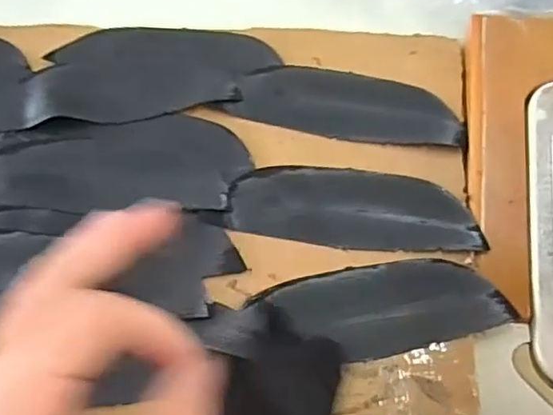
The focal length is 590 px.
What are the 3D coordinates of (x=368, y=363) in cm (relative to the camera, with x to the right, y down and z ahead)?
(4.6, 7.8, 28.8)

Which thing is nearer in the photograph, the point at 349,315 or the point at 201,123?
the point at 349,315

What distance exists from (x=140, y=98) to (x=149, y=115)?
0.045 ft

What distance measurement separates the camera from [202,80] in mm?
379

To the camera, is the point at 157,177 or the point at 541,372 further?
the point at 157,177

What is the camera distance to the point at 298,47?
15.39 inches

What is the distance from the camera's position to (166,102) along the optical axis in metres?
0.373

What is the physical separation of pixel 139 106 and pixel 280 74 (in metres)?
0.089

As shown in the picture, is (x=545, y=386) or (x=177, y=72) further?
(x=177, y=72)

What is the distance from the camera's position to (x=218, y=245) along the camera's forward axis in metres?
0.325

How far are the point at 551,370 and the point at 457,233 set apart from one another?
8.5 cm

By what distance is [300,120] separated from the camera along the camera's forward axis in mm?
363

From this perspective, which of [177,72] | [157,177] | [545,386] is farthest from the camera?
[177,72]

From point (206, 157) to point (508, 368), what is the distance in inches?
7.98

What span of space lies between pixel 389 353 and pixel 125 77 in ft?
0.766

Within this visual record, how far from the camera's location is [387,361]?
0.288m

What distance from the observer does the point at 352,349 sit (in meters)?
0.293

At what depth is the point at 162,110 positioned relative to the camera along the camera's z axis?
37.1cm

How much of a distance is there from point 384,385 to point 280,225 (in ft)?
0.337

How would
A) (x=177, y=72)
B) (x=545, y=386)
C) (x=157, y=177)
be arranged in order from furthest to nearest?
(x=177, y=72), (x=157, y=177), (x=545, y=386)

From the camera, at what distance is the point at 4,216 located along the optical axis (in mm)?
327

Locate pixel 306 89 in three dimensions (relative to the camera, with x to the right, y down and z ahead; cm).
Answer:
(2.0, -7.3, 37.4)

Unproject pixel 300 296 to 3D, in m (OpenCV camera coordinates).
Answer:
(0.013, 0.046, 0.305)
